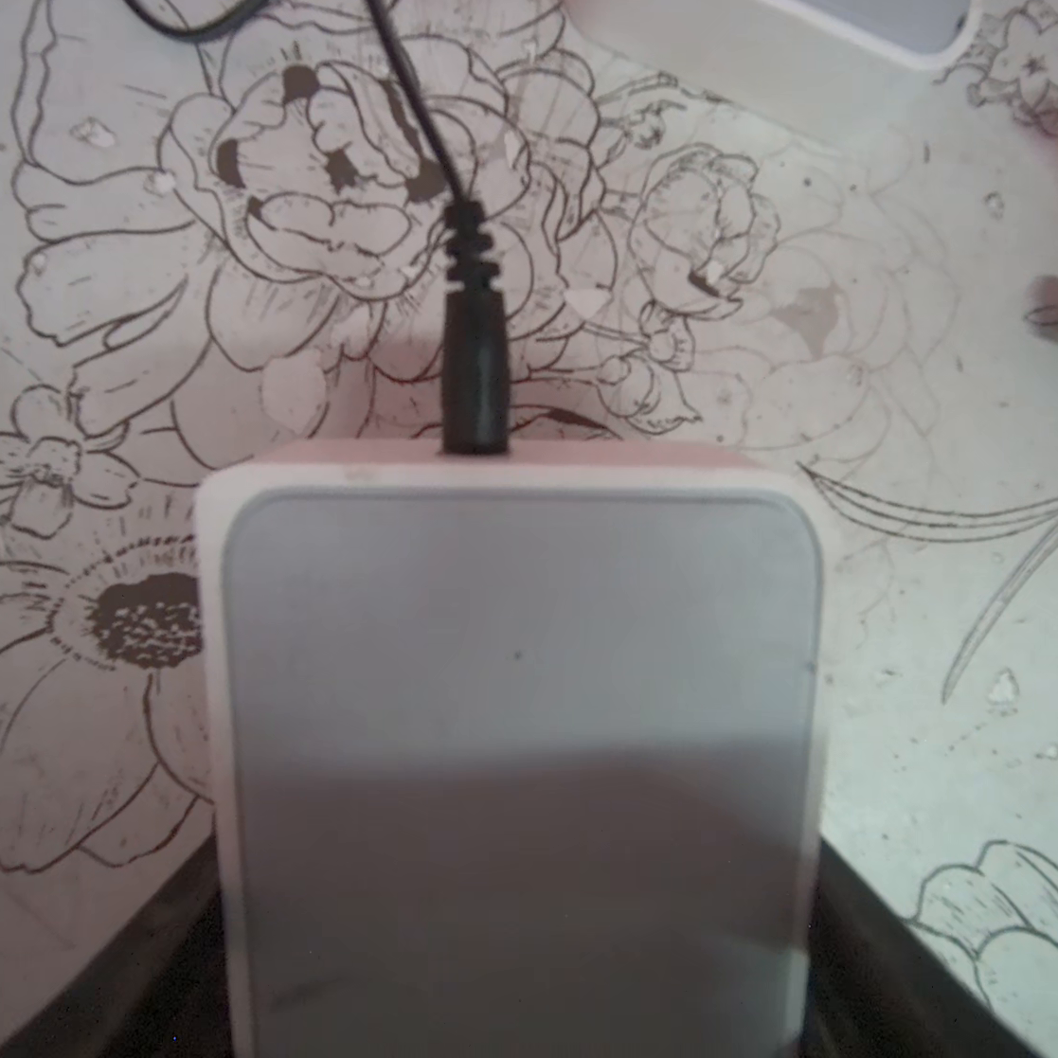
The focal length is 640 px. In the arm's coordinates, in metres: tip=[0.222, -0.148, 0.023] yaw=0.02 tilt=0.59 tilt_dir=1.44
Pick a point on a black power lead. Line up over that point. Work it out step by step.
Black power lead: pixel (464, 424)
Going straight down, the gripper lands at: (507, 846)
Offset right in the picture ≈ -0.007 m
Offset up in the picture ≈ 0.054 m
Picture right, in the arm's axes = (cos(yaw), sin(yaw)) = (cos(0.02), sin(0.02)) = (1.000, 0.020)
Picture up, in the arm's axes = (-sin(yaw), cos(yaw)) = (-0.020, 1.000)
Move = offset right × picture right + offset up × picture up = -0.007 × (1.000, 0.020) + 0.054 × (-0.020, 1.000) = (-0.008, 0.054) m
New position = tip + move = (0.222, -0.148) + (-0.008, 0.054) = (0.214, -0.094) m
Distance to move = √((-0.008)² + 0.054²) = 0.055 m
Already lined up (within 0.02 m)? 0.055 ≥ 0.02, so no
